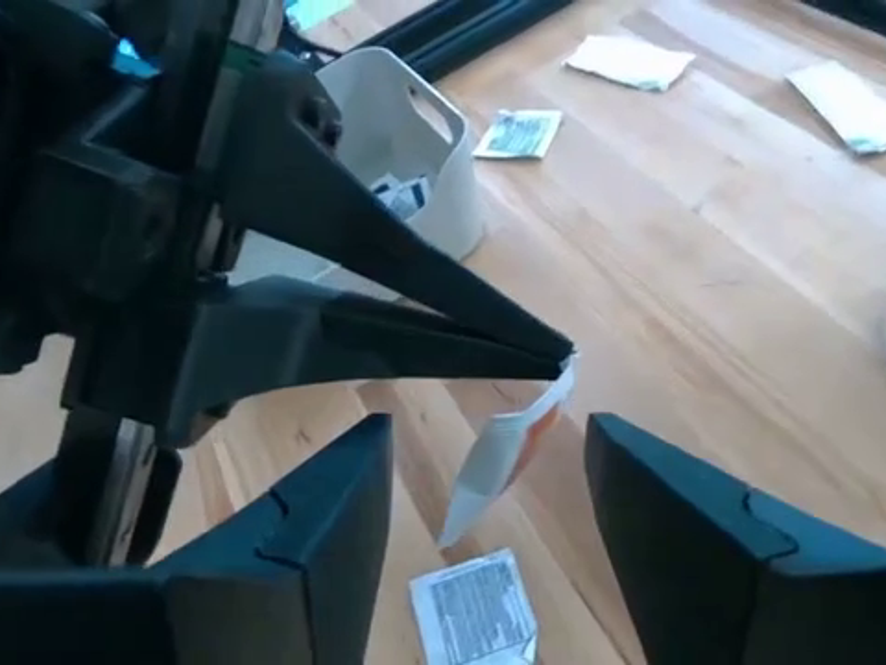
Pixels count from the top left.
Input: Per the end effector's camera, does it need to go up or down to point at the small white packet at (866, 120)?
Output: Up.
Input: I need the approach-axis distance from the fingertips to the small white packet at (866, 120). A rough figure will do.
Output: ~27 centimeters.
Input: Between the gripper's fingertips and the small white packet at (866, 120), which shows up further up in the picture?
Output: The small white packet at (866, 120).
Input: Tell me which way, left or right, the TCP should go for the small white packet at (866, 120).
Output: Right.
